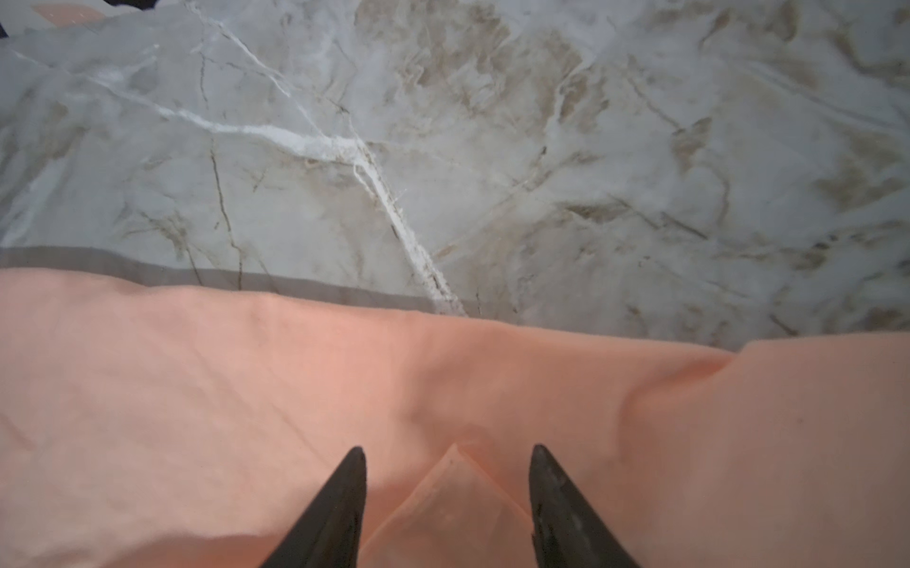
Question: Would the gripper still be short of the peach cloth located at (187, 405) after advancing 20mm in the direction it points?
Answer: yes

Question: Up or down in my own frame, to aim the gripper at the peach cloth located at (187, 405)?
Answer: down

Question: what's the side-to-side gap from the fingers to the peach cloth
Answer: left 111mm

